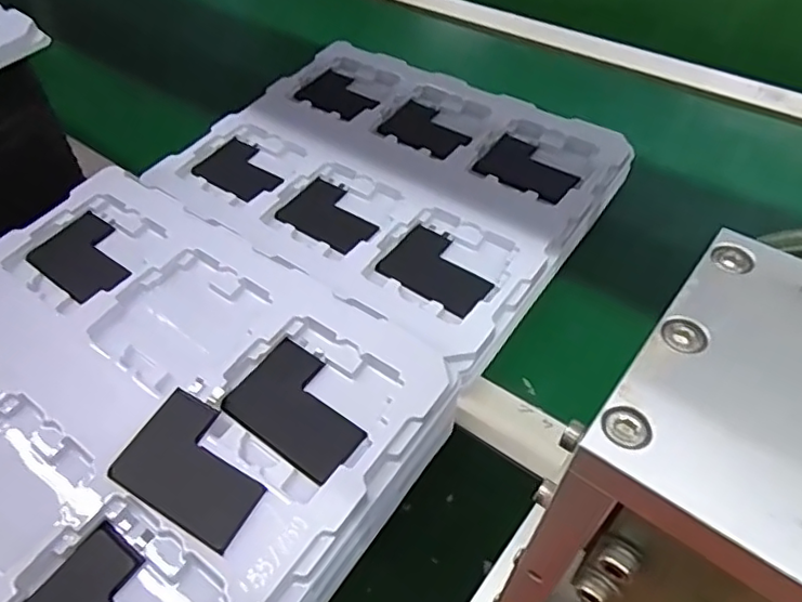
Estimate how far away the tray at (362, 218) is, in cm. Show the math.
Endpoints: (221, 118), (528, 312)
Real size ≈ 30.2 cm
Apparent size = √((528 - 221)² + (312 - 118)²) = 363 px
Focal length ≈ 630 px
Depth = focal length × real size / apparent size = 630 × 30.2 / 363 = 52.4 cm
